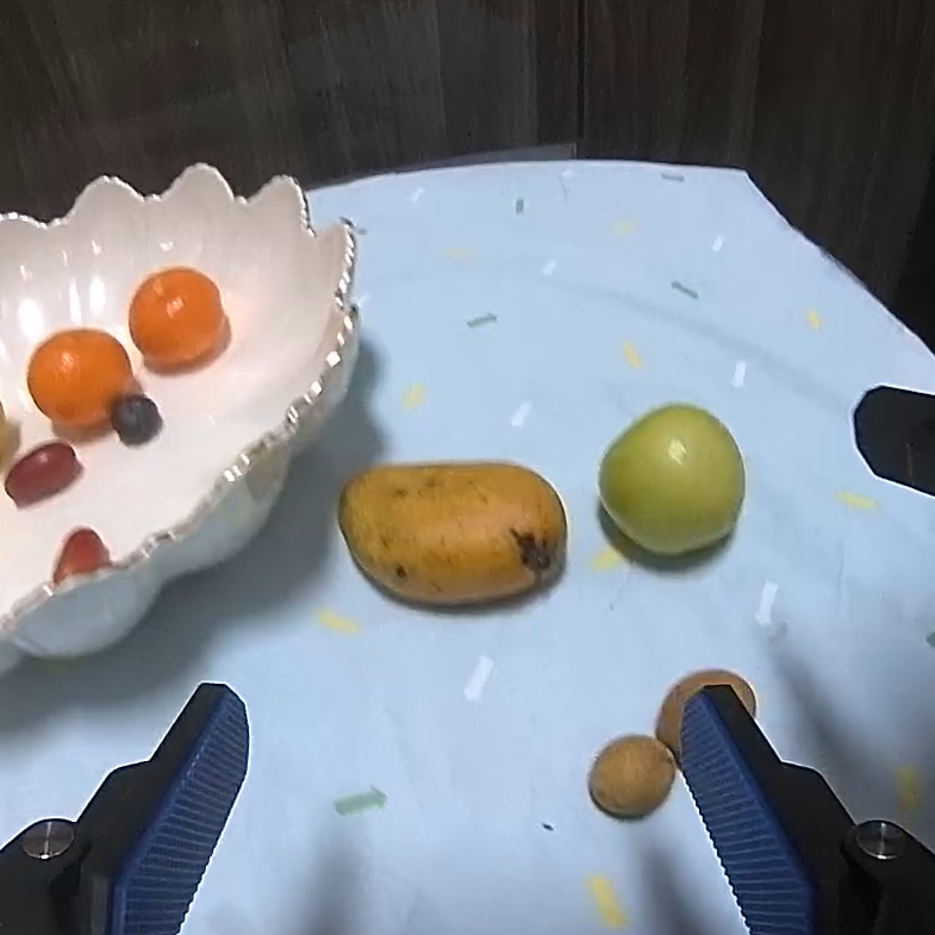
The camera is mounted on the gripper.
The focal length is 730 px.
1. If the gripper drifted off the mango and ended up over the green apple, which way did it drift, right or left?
right
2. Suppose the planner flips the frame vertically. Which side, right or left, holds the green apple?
right
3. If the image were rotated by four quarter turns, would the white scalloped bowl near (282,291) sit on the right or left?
left
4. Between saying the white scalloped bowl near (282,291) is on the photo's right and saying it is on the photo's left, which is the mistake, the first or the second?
the first
